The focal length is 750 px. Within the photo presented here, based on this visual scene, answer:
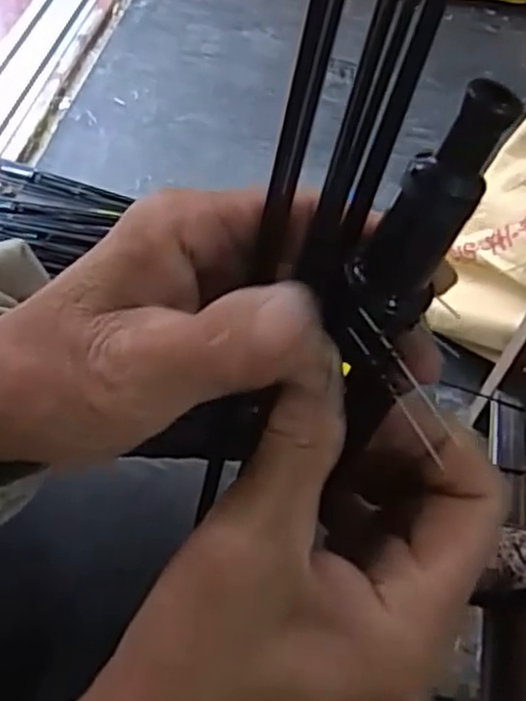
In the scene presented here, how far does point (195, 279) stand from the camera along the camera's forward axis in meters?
0.195

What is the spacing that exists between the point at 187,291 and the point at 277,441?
0.043 m

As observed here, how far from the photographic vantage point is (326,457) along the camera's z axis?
7.79 inches

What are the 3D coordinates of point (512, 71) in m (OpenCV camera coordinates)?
(0.549, -0.610, 1.515)

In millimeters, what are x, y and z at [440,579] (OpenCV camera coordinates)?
(41, 49, 188)

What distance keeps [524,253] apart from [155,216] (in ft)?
2.591

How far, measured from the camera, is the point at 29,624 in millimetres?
423

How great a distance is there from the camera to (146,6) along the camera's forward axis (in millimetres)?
1576

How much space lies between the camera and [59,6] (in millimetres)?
1564

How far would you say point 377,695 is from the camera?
18.7cm

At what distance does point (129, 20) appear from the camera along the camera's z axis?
5.127ft

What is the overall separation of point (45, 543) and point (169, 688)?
26.1 cm

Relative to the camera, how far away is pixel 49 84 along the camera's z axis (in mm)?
1412

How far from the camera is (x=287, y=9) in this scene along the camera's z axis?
154.3cm

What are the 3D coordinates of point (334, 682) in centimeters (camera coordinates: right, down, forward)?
(1.7, 6.7, 18.4)

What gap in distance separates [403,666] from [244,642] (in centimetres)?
3.5
